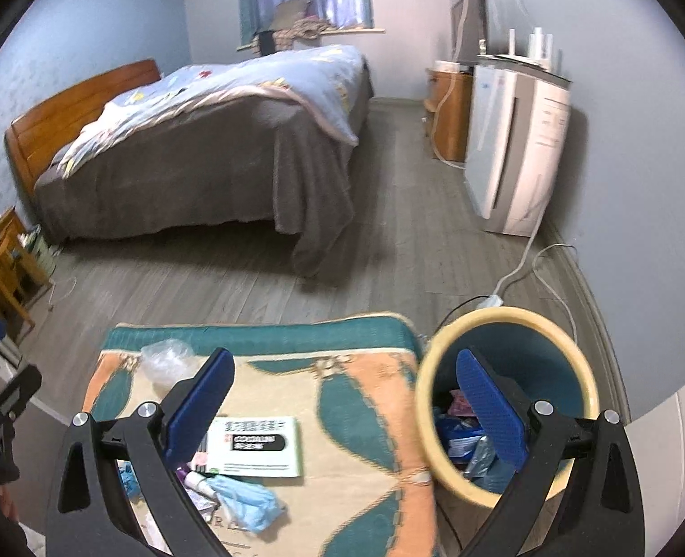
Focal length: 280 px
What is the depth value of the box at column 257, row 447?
~24.3 centimeters

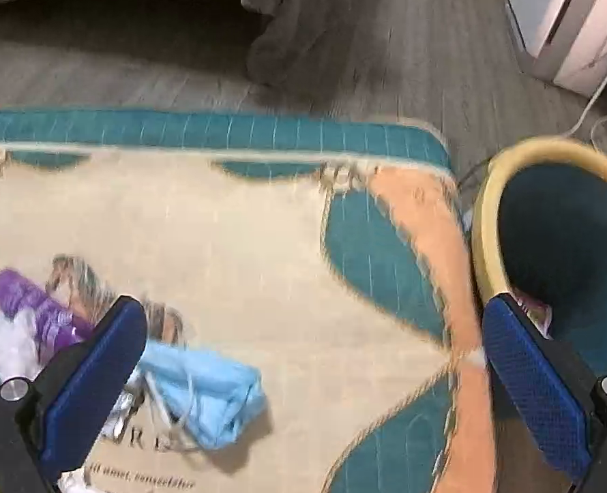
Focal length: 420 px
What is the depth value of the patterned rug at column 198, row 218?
~30.5 centimeters

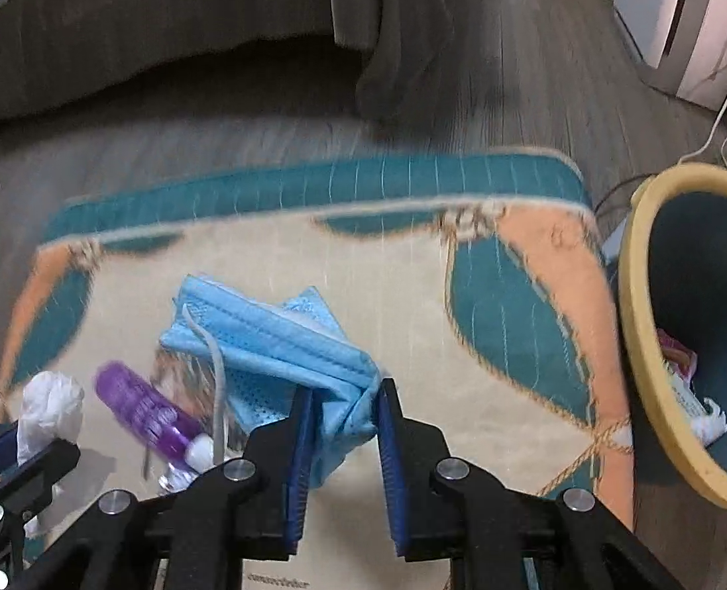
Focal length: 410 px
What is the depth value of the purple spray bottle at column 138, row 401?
~21.9 centimeters

